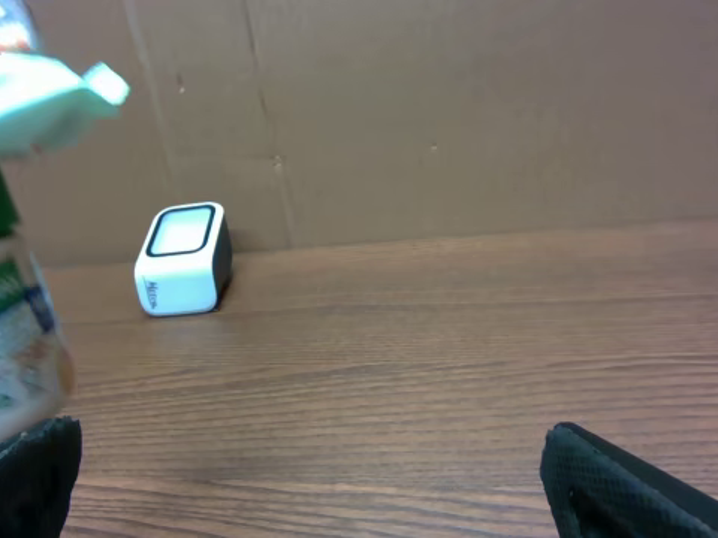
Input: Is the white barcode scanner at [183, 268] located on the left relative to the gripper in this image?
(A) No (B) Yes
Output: (B)
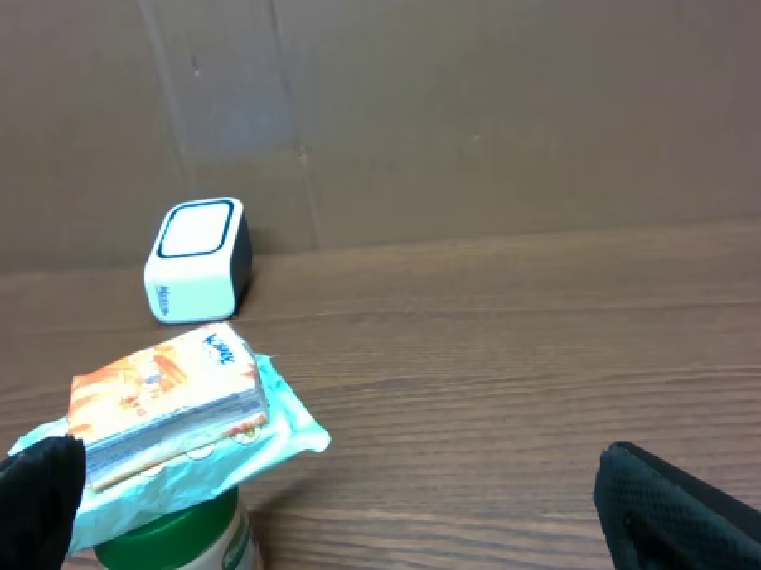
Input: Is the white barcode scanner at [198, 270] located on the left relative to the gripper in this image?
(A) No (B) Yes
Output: (B)
